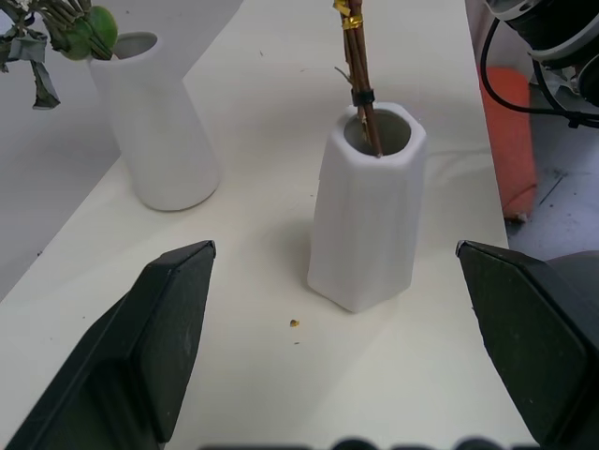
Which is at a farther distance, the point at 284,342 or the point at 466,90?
the point at 466,90

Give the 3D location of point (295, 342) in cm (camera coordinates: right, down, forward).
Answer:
(-0.3, 7.4, 23.5)

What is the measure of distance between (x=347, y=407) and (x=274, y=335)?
6.2cm

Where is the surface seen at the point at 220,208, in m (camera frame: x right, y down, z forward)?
(-0.066, -0.015, 0.310)

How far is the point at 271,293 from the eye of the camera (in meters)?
0.256

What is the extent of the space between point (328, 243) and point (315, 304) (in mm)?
55

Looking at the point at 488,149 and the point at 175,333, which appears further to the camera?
the point at 488,149

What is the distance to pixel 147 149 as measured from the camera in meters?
0.266

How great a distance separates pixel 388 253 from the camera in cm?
20.9

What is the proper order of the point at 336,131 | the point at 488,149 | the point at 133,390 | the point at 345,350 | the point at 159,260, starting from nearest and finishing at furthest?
the point at 133,390, the point at 159,260, the point at 336,131, the point at 345,350, the point at 488,149

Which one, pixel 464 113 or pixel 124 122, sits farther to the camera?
pixel 464 113

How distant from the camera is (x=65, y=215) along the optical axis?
0.317 meters

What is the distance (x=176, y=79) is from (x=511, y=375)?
256 mm

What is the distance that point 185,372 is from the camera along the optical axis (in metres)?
0.079

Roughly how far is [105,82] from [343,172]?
0.166 meters

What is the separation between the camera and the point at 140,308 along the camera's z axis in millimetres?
66

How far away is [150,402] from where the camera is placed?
64 millimetres

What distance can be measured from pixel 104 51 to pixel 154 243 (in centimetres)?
13.8

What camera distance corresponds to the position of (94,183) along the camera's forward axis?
0.339 meters

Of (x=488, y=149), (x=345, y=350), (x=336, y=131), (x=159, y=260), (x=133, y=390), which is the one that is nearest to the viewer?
(x=133, y=390)

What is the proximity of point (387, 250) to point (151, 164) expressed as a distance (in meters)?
0.184

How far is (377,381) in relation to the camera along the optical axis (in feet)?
0.719

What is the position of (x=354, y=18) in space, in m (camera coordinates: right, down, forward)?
(0.020, -0.076, 0.133)
